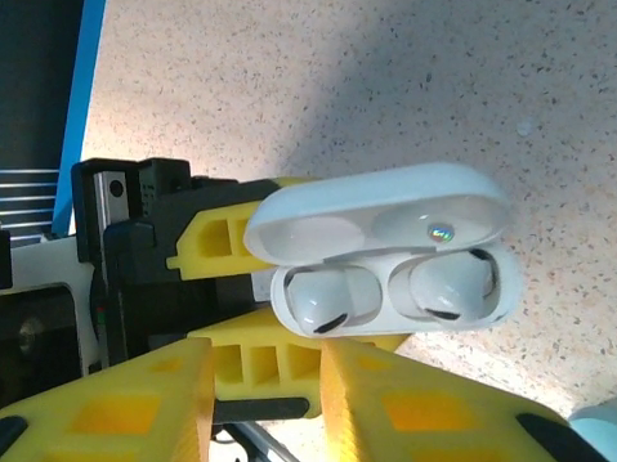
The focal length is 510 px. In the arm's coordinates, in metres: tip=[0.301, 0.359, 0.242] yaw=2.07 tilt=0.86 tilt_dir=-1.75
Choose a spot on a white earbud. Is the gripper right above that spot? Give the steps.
White earbud: pixel (327, 299)
Where the gripper would land: (369, 324)
Error right in the picture ≈ -0.007 m
Error up in the picture ≈ 0.006 m
Picture right, in the arm's axes = (cos(yaw), sin(yaw)) = (cos(2.07), sin(2.07)) = (-0.479, 0.878)
Picture up, in the arm's axes = (-sin(yaw), cos(yaw)) = (-0.878, -0.479)
Move = error right · picture right + error up · picture up = -0.007 · (-0.479, 0.878) + 0.006 · (-0.878, -0.479) = (-0.002, -0.009) m
New position = tip + move = (0.301, 0.359) + (-0.002, -0.009) = (0.299, 0.350) m
Distance to move = √((-0.002)² + (-0.009)²) = 0.009 m
Lined up (within 0.02 m)? 0.009 < 0.02, so yes
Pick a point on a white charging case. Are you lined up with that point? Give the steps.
White charging case: pixel (381, 221)
Where the gripper would land: (369, 324)
Error right in the picture ≈ 0.007 m
Error up in the picture ≈ 0.026 m
Picture right, in the arm's axes = (cos(yaw), sin(yaw)) = (cos(2.07), sin(2.07)) = (-0.479, 0.878)
Picture up, in the arm's axes = (-sin(yaw), cos(yaw)) = (-0.878, -0.479)
Move = error right · picture right + error up · picture up = 0.007 · (-0.479, 0.878) + 0.026 · (-0.878, -0.479) = (-0.026, -0.006) m
New position = tip + move = (0.301, 0.359) + (-0.026, -0.006) = (0.275, 0.353) m
Distance to move = √((-0.026)² + (-0.006)²) = 0.027 m
Lined up (within 0.02 m)? 0.027 ≥ 0.02, so no
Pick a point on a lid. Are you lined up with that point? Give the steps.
Lid: pixel (439, 206)
Where the gripper would land: (369, 324)
Error right in the picture ≈ 0.019 m
Error up in the picture ≈ 0.029 m
Picture right, in the arm's axes = (cos(yaw), sin(yaw)) = (cos(2.07), sin(2.07)) = (-0.479, 0.878)
Picture up, in the arm's axes = (-sin(yaw), cos(yaw)) = (-0.878, -0.479)
Move = error right · picture right + error up · picture up = 0.019 · (-0.479, 0.878) + 0.029 · (-0.878, -0.479) = (-0.035, 0.003) m
New position = tip + move = (0.301, 0.359) + (-0.035, 0.003) = (0.266, 0.362) m
Distance to move = √((-0.035)² + 0.003²) = 0.035 m
Lined up (within 0.02 m)? 0.035 ≥ 0.02, so no
